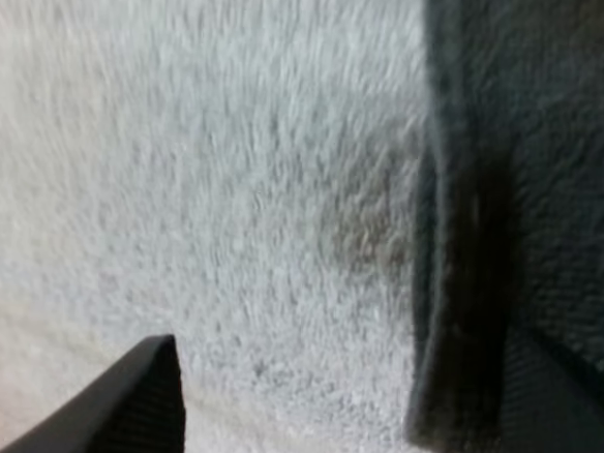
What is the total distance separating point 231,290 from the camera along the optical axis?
0.630 feet

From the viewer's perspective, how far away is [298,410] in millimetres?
187

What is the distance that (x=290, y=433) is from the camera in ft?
0.63

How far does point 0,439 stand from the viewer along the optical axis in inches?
12.43

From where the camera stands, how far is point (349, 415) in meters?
0.18
